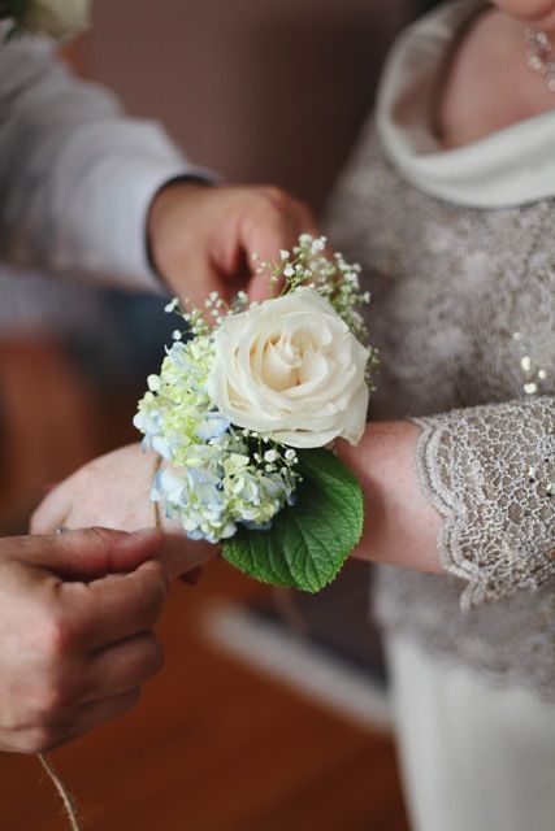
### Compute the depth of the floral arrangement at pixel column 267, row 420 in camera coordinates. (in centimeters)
Maybe 59.0 cm.

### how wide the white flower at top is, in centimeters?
Somewhere near 6.8 cm.

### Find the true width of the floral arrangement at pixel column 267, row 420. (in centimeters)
Just about 9.1 cm.

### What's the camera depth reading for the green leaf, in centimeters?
It's about 63.2 cm away.

